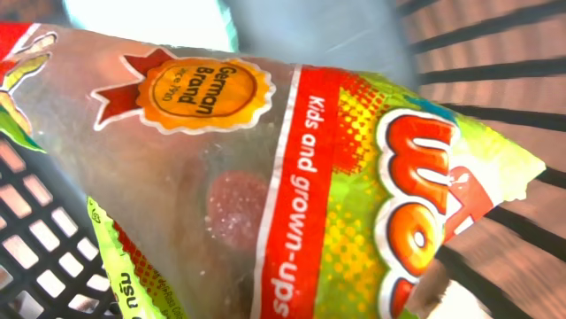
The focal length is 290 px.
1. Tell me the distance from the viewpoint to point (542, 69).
The depth is 16.8 centimetres.
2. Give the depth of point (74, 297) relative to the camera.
Maybe 22.6 centimetres.
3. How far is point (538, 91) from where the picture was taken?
About 17.4 centimetres from the camera.
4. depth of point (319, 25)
I'd estimate 27.1 centimetres.
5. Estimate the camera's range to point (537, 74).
About 17.2 centimetres.
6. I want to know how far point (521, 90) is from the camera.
Around 18.5 centimetres.
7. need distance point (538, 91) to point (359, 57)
The distance is about 14.6 centimetres.
